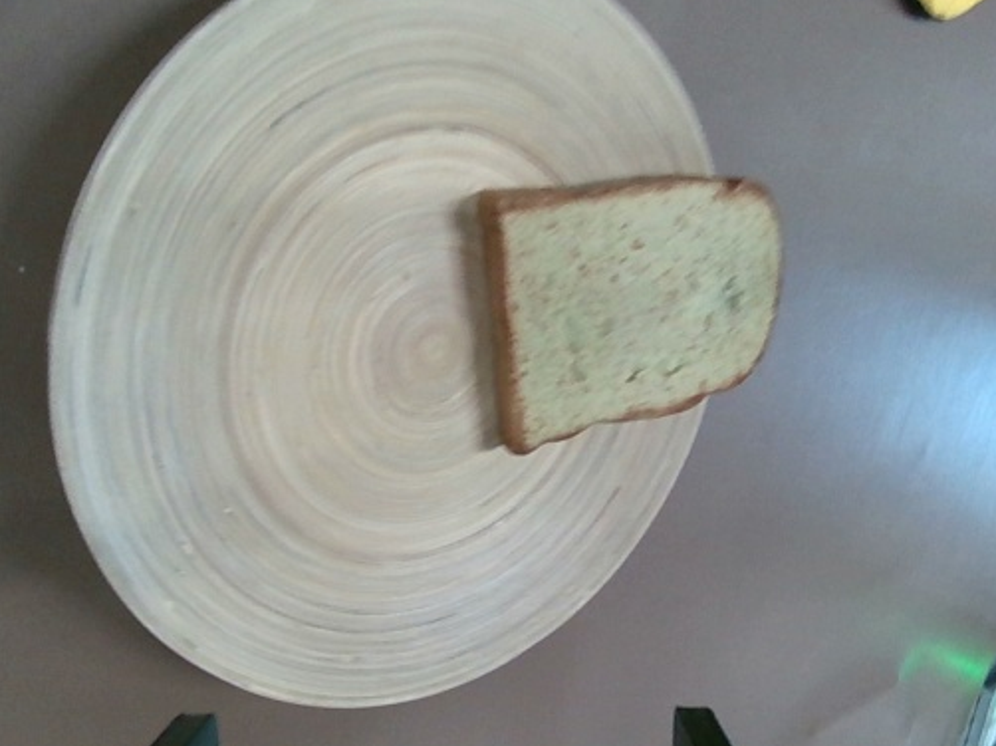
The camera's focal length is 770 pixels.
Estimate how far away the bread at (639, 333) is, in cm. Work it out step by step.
True size ≈ 11.3 cm
Endpoints: (625, 178), (647, 419)
Size in pixels = √((647 - 625)² + (419 - 178)²) = 242 px
Depth = focal length · true size / size in pixels = 770 · 11.3 / 242 = 36.0 cm
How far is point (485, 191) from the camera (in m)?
0.313
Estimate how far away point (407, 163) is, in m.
0.292
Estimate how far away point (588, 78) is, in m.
0.310
